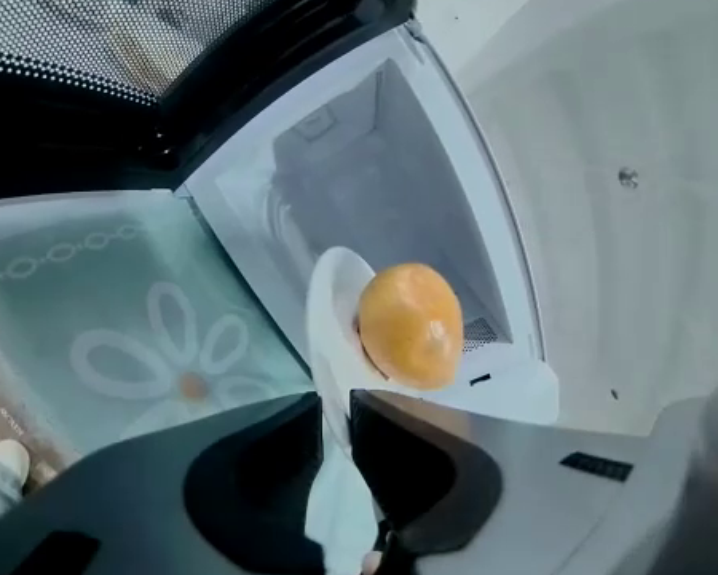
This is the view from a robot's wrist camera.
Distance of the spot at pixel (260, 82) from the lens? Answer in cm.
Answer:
Depth: 12.1 cm.
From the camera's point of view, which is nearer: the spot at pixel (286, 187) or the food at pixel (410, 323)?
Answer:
It looks like the food at pixel (410, 323) is nearer.
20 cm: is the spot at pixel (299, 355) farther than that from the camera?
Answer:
yes
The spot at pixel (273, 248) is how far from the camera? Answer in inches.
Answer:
It's about 8.7 in away.
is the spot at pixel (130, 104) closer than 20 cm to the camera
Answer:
yes
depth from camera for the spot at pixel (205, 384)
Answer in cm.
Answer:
Maybe 14.8 cm.
